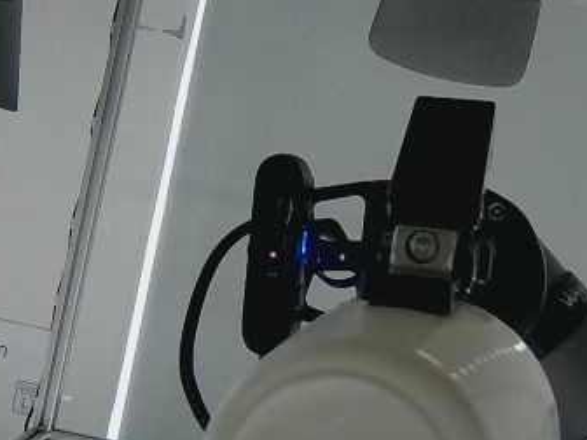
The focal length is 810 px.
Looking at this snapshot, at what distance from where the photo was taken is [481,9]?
2.005 meters

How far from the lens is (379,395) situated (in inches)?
6.36

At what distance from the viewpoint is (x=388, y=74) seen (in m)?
2.422

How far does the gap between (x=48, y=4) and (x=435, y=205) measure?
2.480m

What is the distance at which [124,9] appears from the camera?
1296 mm

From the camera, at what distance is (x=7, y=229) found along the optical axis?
2.518 m

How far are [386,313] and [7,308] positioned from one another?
2.507 meters

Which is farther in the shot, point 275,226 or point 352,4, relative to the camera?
point 352,4

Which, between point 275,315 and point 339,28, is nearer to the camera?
point 275,315

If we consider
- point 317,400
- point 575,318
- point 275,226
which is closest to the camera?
point 317,400

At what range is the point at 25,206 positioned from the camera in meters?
2.511

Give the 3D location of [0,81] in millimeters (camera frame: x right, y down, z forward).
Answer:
(-441, -211, 1255)

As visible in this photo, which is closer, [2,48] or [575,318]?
[575,318]

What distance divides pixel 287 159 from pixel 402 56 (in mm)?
1733

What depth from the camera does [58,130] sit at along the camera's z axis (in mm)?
2496

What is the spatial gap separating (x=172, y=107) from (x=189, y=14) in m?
0.286

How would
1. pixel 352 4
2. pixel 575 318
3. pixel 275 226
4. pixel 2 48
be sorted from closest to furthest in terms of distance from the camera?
1. pixel 275 226
2. pixel 575 318
3. pixel 2 48
4. pixel 352 4

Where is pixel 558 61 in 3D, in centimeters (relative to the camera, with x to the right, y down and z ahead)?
(78.7, -47.1, 236.1)

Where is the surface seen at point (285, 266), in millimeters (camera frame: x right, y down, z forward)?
(-3, 19, 345)

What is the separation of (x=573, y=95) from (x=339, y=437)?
2.380m

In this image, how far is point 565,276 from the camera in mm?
419

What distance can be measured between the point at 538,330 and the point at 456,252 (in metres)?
0.216

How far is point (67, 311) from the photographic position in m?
1.327
